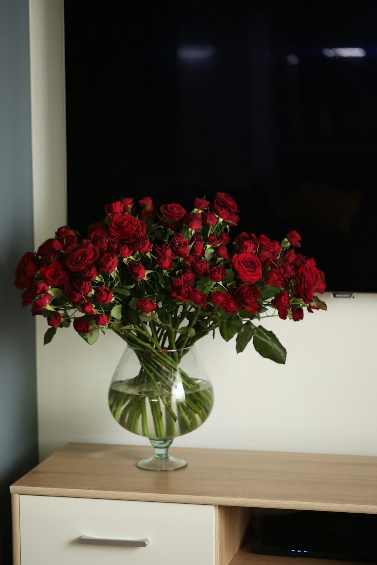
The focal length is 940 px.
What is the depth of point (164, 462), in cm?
173.0
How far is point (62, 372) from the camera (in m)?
1.957
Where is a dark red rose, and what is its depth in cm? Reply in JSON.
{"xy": [126, 226], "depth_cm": 158.0}
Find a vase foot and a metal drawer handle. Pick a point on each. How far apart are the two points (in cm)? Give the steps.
Vase foot: at (161, 464), depth: about 172.5 cm
Metal drawer handle: at (114, 542), depth: about 160.6 cm
Difference across the image: about 13.5 cm
Depth difference = 172.5 - 160.6 = 11.9 cm
Distance = sqrt(difference across the image^2 + depth difference^2) = sqrt(13.5^2 + 11.9^2) = 18.0 cm
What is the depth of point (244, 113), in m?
1.802
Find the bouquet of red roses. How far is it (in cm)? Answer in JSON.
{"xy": [170, 278], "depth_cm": 161.0}
